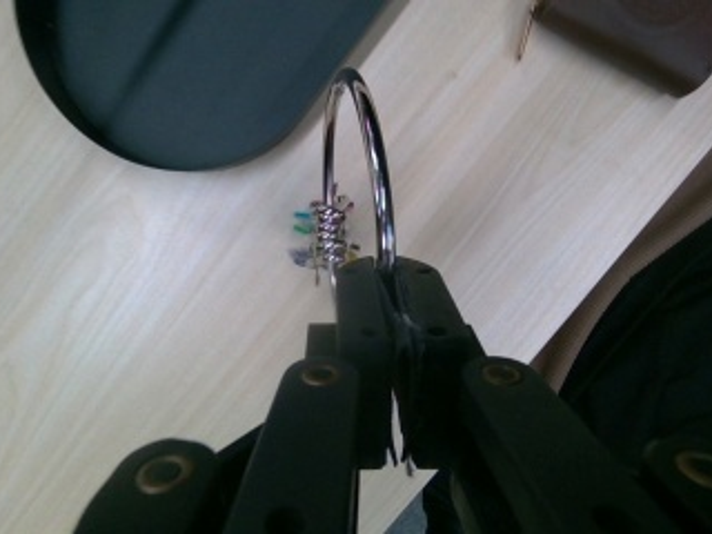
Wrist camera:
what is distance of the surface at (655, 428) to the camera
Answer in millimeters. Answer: 342 mm
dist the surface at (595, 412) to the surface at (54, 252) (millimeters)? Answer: 378 mm
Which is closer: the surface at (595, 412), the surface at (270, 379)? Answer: the surface at (270, 379)
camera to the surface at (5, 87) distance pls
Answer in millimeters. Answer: 252 mm
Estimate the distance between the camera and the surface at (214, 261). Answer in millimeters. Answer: 278 mm
